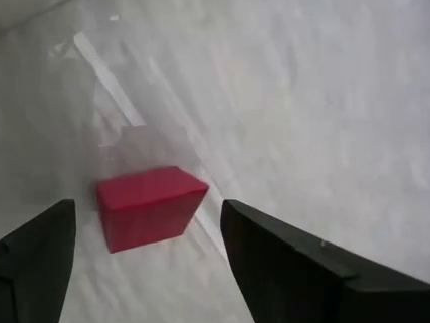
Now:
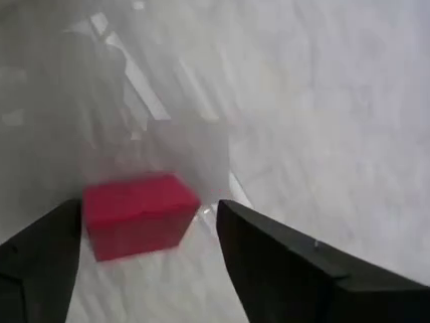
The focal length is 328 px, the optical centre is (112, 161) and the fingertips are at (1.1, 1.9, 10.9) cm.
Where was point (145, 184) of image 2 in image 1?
[151, 176]
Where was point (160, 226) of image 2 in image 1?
[169, 213]
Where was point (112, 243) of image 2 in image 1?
[126, 229]
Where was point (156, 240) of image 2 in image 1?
[165, 227]
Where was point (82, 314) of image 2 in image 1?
[96, 302]
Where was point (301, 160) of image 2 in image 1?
[286, 153]
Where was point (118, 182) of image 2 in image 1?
[126, 175]
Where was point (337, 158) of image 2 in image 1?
[316, 150]
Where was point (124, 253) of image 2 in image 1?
[135, 240]
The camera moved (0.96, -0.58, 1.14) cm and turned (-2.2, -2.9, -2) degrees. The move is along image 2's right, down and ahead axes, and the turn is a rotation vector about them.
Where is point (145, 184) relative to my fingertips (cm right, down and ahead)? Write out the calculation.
In image 1: (151, 176)
Lens distortion: small
Without the rotation = (151, 176) rotated by (2.2, 2.9, 2) degrees = (168, 165)
Shift in x = 168 - 145 = 23 px
Pixels from centre = 168 - 112 = 56 px
Depth = (focal length * move right - pixels from centre * move ahead) / shift = (328 * 0.96 - 56 * 1.14) / 23 = (314.88 - 63.84) / 23 = 251.04 / 23 = 10.9 cm
Right of the camera = (x - centre x) * depth / focal length = (145 - 112) * 10.9 / 328 = 1.1 cm
Down from the camera = (y - centre y) * depth / focal length = (184 - 161) * 10.9 / 328 = 0.8 cm
Offset = (right, down, depth) - fingertips = (1.1, 0.8, 10.9) - (1.1, 1.9, 10.9) = (0.0, -1.1, 0.0) cm
Between the fingers? maybe
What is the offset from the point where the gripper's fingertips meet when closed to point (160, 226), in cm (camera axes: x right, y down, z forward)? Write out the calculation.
In image 1: (169, 213)
Lens distortion: small
Without the rotation = (169, 213) rotated by (2.2, 2.9, 2) degrees = (184, 203)
Shift in x = 184 - 160 = 24 px
Pixels from centre = 184 - 112 = 72 px
Depth = (focal length * move right - pixels from centre * move ahead) / shift = (328 * 0.96 - 72 * 1.14) / 24 = (314.88 - 82.08) / 24 = 232.8 / 24 = 9.7 cm
Right of the camera = (x - centre x) * depth / focal length = (160 - 112) * 9.7 / 328 = 1.4 cm
Down from the camera = (y - centre y) * depth / focal length = (226 - 161) * 9.7 / 328 = 1.9 cm
Offset = (right, down, depth) - fingertips = (1.4, 1.9, 9.7) - (1.1, 1.9, 10.9) = (0.3, 0.0, -1.2) cm
Between the fingers? yes
